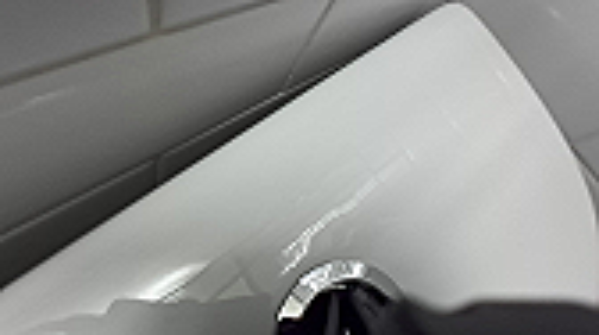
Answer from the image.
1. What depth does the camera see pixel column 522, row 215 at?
Close to 17.7cm.
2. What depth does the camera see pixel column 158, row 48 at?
Close to 9.6cm.
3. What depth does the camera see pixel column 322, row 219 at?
Close to 13.9cm.
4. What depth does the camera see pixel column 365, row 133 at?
Close to 16.5cm.
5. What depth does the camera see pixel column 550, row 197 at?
Close to 19.0cm.
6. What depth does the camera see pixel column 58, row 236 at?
Close to 15.2cm.
